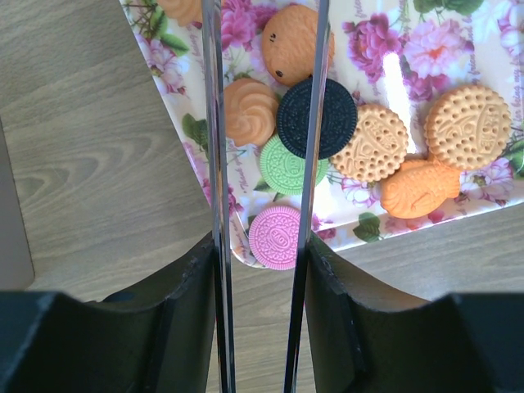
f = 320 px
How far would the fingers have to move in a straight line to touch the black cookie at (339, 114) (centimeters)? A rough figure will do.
Roughly 8 centimetres.
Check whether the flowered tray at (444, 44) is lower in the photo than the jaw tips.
No.
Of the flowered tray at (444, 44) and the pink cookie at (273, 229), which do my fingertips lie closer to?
The pink cookie, it's closer.
